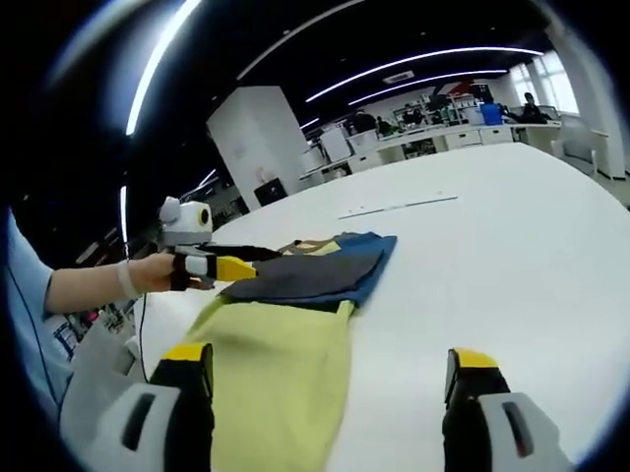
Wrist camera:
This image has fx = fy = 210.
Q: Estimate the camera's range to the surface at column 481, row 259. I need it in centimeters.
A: It's about 19.8cm away.
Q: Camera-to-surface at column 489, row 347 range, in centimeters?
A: Around 11.6cm.
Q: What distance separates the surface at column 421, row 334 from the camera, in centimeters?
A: Approximately 16.4cm.
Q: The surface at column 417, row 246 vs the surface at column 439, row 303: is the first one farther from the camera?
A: yes
